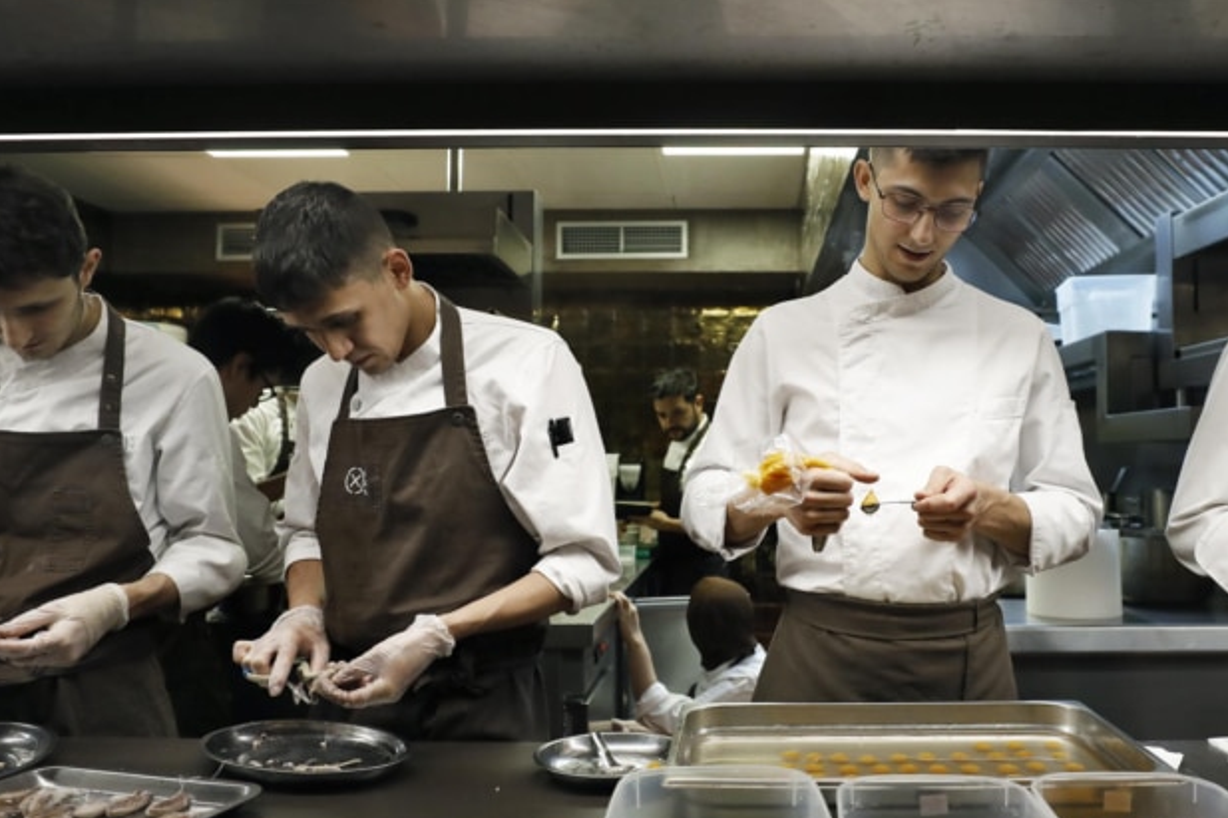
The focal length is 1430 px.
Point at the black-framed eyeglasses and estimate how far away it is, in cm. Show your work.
Position in the image: (916, 209)
Endpoints: (878, 200), (976, 217)
Size in pixels = sqrt((976 - 878)^2 + (217 - 200)^2) = 99 px
Physical size ≈ 13.6 cm
Depth = focal length * physical size / size in pixels = 1430 * 13.6 / 99 = 196.4 cm
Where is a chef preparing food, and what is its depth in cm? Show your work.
Position in the image: (422, 486)
Endpoints: (359, 196), (478, 737)
Size in pixels = sqrt((478 - 359)^2 + (737 - 196)^2) = 554 px
Physical size ≈ 74.3 cm
Depth = focal length * physical size / size in pixels = 1430 * 74.3 / 554 = 191.8 cm
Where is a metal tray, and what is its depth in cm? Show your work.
Position in the image: (910, 737)
Endpoints: (675, 737), (1157, 761)
Size in pixels = sqrt((1157 - 675)^2 + (761 - 737)^2) = 483 px
Physical size ≈ 54.6 cm
Depth = focal length * physical size / size in pixels = 1430 * 54.6 / 483 = 161.7 cm
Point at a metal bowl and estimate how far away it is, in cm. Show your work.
Position in the image: (305, 751)
Endpoints: (204, 749), (409, 755)
Size in pixels = sqrt((409 - 204)^2 + (755 - 749)^2) = 205 px
Physical size ≈ 23.0 cm
Depth = focal length * physical size / size in pixels = 1430 * 23.0 / 205 = 160.4 cm
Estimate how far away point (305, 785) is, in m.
1.486
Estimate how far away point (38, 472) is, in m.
2.011
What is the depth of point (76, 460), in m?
2.020
